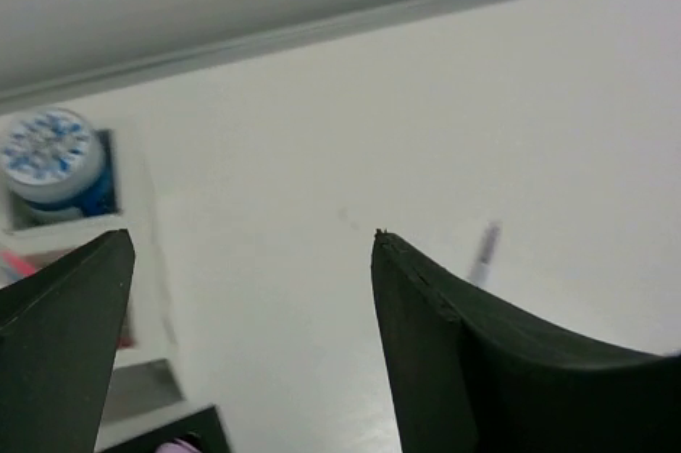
How far do I shift left or right to line up with the blue-capped jar (m)? A rough figure will do. Number only. Count right as positive. -0.13
Robot self-check: advance 0.3 meters in gripper direction; still short of the blue-capped jar? Write 1 for yes and 0 for no. 0
